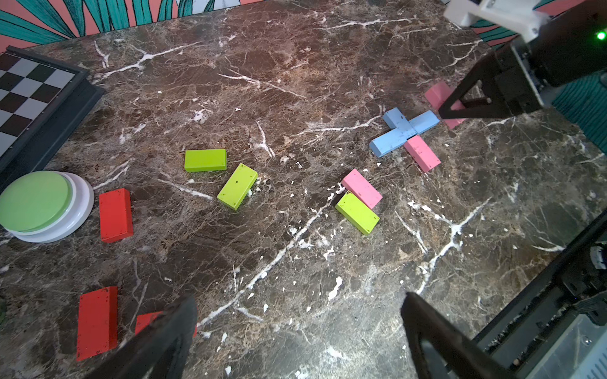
Laterally, the paired lime green block at (201, 159) lies away from the gripper tips by 14.5 centimeters left.
To center on the green-topped button, the arm must translate left.
The along-axis distance from the fingertips to the green-topped button works out to 16.5 centimeters.
Along the tool axis, the paired lime green block at (201, 159) sits beyond the tool tip by 23.6 centimeters.
